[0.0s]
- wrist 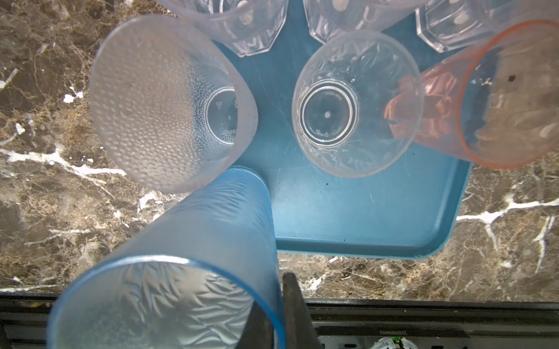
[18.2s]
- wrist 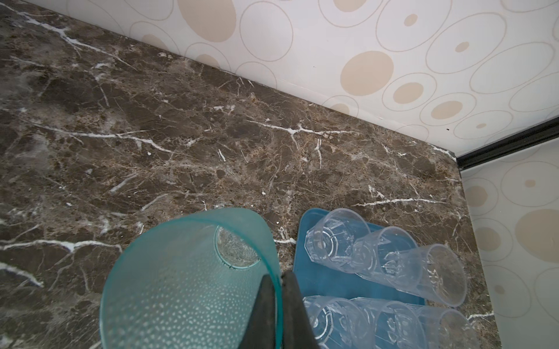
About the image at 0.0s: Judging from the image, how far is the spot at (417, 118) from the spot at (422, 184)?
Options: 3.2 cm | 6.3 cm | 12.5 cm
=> 12.5 cm
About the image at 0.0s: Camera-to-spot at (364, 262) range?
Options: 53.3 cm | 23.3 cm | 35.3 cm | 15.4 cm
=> 23.3 cm
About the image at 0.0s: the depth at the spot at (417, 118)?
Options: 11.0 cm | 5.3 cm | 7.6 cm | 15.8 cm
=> 11.0 cm
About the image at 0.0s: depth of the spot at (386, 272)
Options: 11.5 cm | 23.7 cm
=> 23.7 cm
